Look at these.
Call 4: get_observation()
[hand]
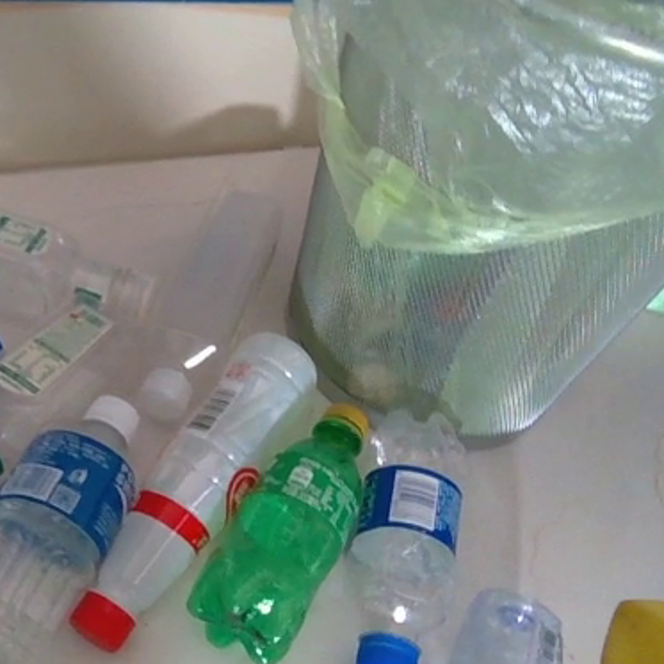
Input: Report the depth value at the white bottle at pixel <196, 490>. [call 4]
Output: 37 centimeters.
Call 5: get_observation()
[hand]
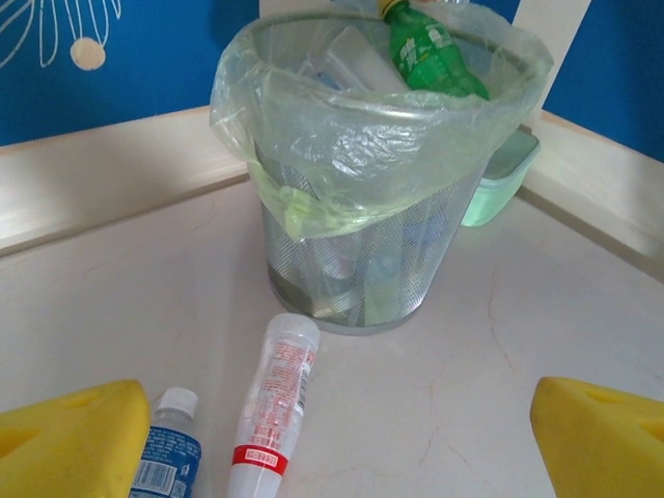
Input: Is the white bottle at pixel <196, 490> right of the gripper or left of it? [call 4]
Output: Left.
